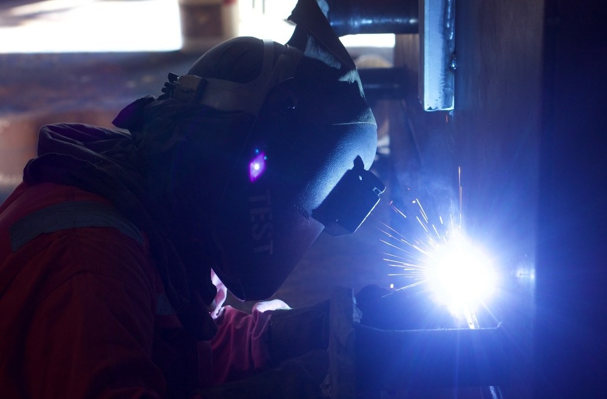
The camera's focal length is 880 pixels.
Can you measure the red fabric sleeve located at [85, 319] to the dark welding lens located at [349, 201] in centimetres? The red fabric sleeve located at [85, 319] and the dark welding lens located at [349, 201] are 47cm apart.
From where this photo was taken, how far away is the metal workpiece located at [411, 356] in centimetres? The image puts the metal workpiece located at [411, 356] at a depth of 108cm.
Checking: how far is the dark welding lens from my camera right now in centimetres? The z-distance from the camera to the dark welding lens is 133cm.
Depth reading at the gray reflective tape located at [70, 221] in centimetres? The camera sees the gray reflective tape located at [70, 221] at a depth of 110cm.
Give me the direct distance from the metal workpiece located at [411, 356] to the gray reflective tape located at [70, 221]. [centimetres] Measured point to point, the metal workpiece located at [411, 356] and the gray reflective tape located at [70, 221] are 46cm apart.
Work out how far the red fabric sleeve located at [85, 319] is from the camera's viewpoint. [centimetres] The camera sees the red fabric sleeve located at [85, 319] at a depth of 102cm.
